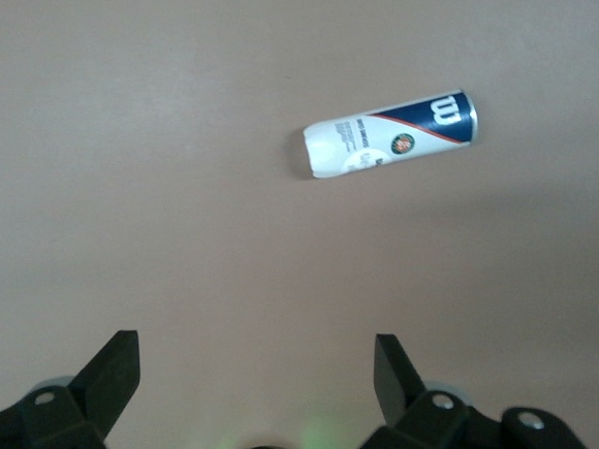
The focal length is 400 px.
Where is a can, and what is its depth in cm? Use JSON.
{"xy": [439, 123], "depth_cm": 49.6}
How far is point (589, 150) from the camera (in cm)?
56.3
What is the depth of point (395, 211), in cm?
59.4
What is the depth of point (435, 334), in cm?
63.2
